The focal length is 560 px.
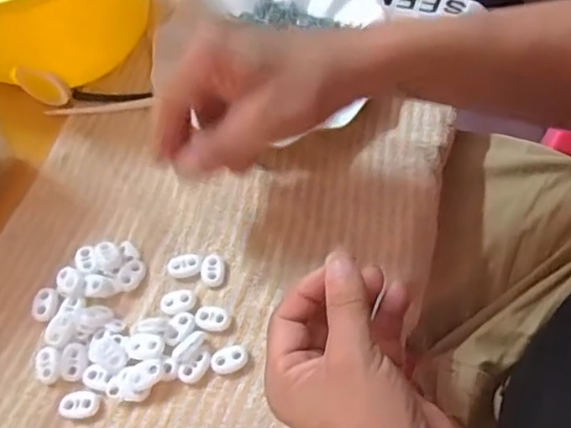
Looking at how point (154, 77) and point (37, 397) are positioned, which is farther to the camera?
point (154, 77)

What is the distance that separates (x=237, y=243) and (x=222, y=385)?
0.096m

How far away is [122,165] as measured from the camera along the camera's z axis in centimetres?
43.6

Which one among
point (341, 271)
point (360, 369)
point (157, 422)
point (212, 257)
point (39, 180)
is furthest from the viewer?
point (39, 180)

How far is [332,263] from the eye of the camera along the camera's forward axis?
29.9cm

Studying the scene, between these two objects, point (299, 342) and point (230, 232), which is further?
point (230, 232)

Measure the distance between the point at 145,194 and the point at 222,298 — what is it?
0.341 ft

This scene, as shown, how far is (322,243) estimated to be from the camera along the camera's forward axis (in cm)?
38.7

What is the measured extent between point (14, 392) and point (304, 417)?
0.646 ft

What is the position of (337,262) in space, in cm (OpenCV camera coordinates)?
(2.8, 2.6, 29.8)

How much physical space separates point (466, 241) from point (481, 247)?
0.53 inches

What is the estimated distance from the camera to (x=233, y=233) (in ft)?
1.299

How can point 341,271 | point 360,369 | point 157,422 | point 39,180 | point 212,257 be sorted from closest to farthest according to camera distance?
point 360,369, point 341,271, point 157,422, point 212,257, point 39,180

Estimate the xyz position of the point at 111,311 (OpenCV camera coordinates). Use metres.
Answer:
(-0.111, 0.063, 0.376)

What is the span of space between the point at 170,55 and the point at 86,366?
0.244m

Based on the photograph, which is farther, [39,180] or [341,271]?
[39,180]

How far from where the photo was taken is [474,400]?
366mm

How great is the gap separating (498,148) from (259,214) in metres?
0.202

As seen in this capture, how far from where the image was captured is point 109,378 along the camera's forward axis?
13.78 inches

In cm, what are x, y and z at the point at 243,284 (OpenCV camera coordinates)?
(-2.7, 4.7, 37.5)

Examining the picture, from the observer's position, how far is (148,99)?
0.462 metres

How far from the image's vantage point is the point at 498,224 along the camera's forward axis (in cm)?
45.0

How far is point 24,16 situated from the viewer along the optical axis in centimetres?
40.2
